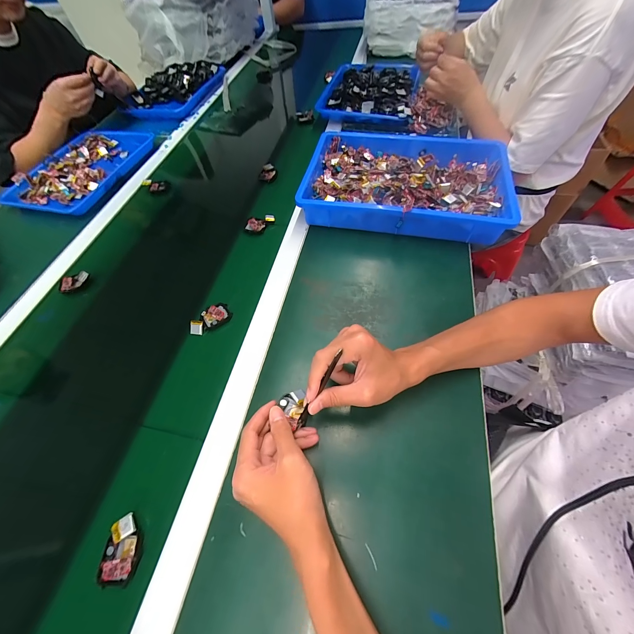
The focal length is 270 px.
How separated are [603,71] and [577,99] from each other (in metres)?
0.043

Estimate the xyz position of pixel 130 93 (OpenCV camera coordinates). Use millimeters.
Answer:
(-594, -712, 878)

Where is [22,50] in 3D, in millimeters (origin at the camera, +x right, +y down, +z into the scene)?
(-821, -743, 766)

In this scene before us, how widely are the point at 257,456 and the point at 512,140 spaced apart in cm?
80.5

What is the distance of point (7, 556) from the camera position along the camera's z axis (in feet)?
1.722

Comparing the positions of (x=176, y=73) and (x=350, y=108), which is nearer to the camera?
(x=350, y=108)

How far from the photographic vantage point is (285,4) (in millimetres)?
1339

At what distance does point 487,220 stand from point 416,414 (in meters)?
0.324

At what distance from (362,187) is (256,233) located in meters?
0.217

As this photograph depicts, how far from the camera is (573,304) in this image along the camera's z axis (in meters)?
0.339

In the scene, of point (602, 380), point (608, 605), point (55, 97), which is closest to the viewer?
point (608, 605)

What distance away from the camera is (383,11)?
35.14 inches

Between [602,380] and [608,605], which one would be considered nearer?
[608,605]

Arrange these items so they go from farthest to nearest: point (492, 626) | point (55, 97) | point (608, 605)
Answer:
point (55, 97) > point (492, 626) > point (608, 605)

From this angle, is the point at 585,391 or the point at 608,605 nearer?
the point at 608,605

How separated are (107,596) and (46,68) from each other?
1.304 m

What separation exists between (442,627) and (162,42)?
1535 mm

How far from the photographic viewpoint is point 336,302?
1.465 feet

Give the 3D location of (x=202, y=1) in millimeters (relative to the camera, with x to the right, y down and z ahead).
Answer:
(-354, -977, 850)

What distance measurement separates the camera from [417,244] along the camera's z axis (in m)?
0.509

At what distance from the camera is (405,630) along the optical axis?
250mm

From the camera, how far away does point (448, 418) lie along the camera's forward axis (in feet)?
1.142

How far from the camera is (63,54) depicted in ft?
2.787
